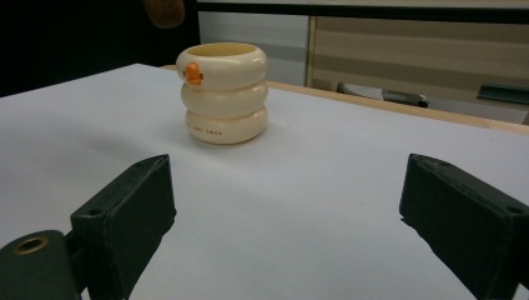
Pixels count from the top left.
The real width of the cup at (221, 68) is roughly 9.7 centimetres.
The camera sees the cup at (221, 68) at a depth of 26.9 centimetres.
